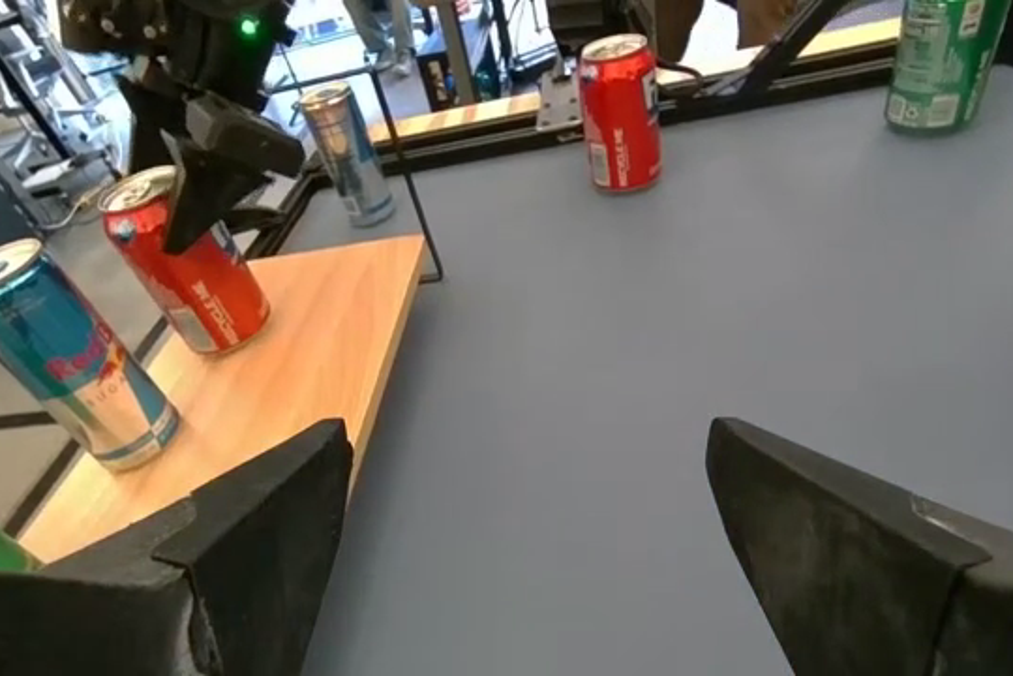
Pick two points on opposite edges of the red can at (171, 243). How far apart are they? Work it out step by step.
Real span ≈ 12.9 cm
Edges: (125, 179), (243, 342)
Span in the image = √((243 − 125)² + (342 − 179)²) = 201 px
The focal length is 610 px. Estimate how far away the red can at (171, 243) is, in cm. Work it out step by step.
Depth = focal length × real span / span in the image = 610 × 12.9 / 201 = 39.1 cm
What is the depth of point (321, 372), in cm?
39.7
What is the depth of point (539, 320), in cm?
46.4
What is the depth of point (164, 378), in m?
0.435
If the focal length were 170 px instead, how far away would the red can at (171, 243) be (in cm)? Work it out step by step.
Depth = focal length × real span / span in the image = 170 × 12.9 / 201 = 10.9 cm
